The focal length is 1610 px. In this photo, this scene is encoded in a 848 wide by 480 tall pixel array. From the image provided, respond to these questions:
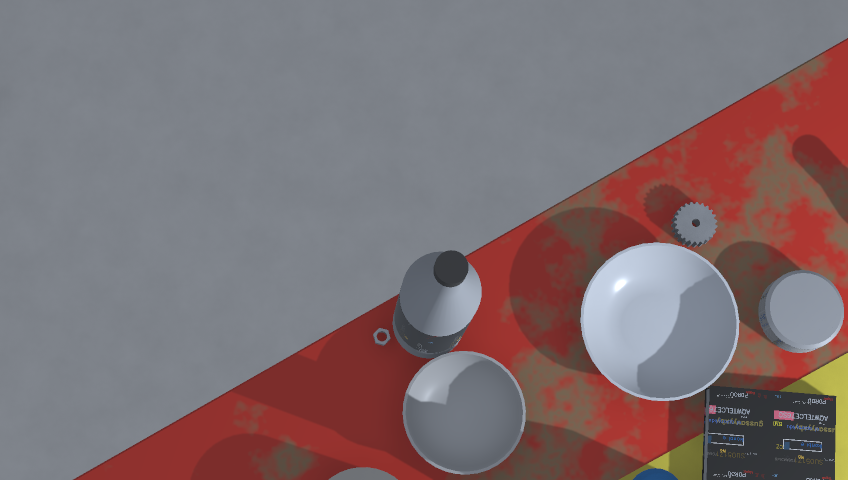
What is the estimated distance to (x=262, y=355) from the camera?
234.5cm

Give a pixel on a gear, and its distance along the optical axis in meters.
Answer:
(700,221), 1.724 meters

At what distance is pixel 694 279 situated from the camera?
1712 millimetres

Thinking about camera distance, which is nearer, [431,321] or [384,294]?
[431,321]

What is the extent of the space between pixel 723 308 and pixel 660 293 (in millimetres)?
68

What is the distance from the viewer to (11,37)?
95.41 inches

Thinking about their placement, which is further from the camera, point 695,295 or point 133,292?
point 133,292

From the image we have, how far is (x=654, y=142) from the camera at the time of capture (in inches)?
96.61

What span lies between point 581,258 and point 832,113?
33.0cm

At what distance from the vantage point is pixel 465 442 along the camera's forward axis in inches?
65.81

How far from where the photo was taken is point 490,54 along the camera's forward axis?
246.7 cm

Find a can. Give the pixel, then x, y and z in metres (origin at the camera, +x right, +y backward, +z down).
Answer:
(801,311), at (0.398, -1.693, 0.075)

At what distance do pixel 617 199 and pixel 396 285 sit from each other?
694 mm

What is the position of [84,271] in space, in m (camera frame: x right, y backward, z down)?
(-0.498, -2.355, 0.046)

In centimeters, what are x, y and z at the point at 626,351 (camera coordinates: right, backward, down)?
(21.5, -170.3, 11.8)

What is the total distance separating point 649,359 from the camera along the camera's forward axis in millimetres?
1703

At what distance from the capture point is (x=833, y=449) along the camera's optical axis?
1.676 metres

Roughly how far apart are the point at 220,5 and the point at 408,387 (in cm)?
100.3

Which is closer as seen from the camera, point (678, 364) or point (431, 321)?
point (431, 321)
